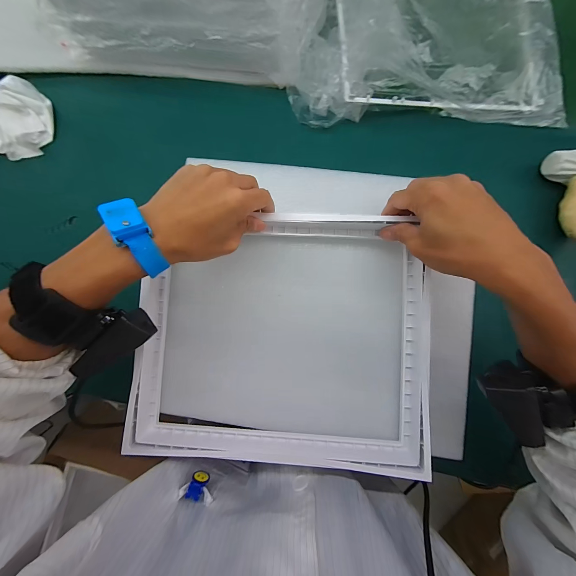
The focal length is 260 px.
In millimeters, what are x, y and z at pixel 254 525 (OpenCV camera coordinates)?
(-30, 211, 226)

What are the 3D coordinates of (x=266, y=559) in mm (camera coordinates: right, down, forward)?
(-17, 212, 199)

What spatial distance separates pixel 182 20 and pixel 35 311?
0.348 m

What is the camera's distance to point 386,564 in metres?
0.210

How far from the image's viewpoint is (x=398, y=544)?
0.856 feet

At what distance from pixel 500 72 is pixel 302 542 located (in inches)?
21.72

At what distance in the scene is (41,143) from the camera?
35.5 centimetres

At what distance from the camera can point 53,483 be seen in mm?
195

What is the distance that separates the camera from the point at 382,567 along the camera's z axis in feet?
0.678

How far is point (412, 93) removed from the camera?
308 mm

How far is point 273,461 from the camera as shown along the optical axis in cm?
27.4

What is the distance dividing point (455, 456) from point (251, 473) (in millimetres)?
240

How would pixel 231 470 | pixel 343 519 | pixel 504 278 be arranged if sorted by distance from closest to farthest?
pixel 504 278 → pixel 343 519 → pixel 231 470

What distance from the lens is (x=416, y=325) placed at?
28.6 cm

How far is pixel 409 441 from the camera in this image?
28.3 centimetres

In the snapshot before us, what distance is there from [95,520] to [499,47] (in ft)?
2.054

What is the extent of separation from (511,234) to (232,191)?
22.7 centimetres

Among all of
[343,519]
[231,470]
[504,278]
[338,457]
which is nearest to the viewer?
[504,278]

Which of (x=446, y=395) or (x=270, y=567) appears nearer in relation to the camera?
(x=270, y=567)

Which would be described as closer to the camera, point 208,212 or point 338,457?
point 208,212

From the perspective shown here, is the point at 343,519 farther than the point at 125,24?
No

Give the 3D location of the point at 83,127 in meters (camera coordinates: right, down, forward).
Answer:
(-0.290, -0.227, 0.361)

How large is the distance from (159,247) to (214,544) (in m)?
0.250
